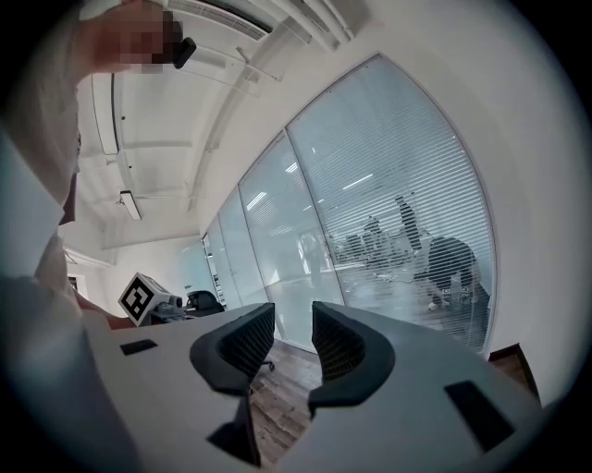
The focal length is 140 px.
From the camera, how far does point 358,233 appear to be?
0.94 meters

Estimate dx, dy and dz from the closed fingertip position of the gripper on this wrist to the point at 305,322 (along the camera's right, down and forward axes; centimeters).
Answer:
(13.7, 91.3, 127.7)

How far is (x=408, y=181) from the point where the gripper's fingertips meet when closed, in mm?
962

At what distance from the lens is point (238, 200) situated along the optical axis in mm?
2010

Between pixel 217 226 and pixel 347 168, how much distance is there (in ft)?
9.07

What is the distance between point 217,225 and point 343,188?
2693mm

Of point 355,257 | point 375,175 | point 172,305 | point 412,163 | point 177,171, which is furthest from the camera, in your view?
point 177,171

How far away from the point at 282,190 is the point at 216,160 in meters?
2.15

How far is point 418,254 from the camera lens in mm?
678

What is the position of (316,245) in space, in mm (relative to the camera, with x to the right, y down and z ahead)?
(193, 85, 1163)

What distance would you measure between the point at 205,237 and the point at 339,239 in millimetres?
4136

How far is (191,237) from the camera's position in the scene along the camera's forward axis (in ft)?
12.86

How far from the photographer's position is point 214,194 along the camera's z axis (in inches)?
107.53

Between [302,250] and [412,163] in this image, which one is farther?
[302,250]

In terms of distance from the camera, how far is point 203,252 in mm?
4042

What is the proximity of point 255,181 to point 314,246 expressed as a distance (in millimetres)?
1114

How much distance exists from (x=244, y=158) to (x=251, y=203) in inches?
26.20

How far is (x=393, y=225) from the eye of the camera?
76.9cm

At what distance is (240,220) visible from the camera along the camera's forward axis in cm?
201.0

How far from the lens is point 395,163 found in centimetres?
69.3

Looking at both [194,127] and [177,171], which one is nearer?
[194,127]

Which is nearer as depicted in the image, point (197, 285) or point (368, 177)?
point (368, 177)

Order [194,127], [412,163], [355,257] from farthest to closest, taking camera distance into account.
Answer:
[194,127] → [355,257] → [412,163]

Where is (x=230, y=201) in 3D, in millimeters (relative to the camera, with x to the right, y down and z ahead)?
(-1058, -562, 2189)

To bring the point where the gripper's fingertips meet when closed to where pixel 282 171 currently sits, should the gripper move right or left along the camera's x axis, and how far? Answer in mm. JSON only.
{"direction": "left", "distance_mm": 106}

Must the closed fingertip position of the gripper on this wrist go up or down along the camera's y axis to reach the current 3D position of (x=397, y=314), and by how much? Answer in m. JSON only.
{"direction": "down", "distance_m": 0.513}

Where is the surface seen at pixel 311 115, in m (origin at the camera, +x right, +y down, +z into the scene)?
(0.154, -1.062, 1.011)
